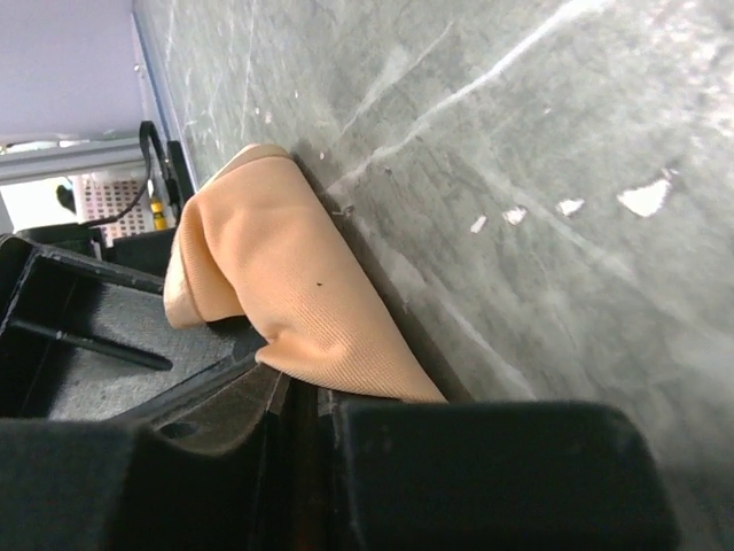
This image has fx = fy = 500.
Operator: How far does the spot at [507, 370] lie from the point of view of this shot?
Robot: About 3.4 inches.
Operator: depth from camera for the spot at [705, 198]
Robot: About 2.0 inches.
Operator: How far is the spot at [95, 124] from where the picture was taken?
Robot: About 24.9 inches.
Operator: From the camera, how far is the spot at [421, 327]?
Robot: About 4.4 inches.
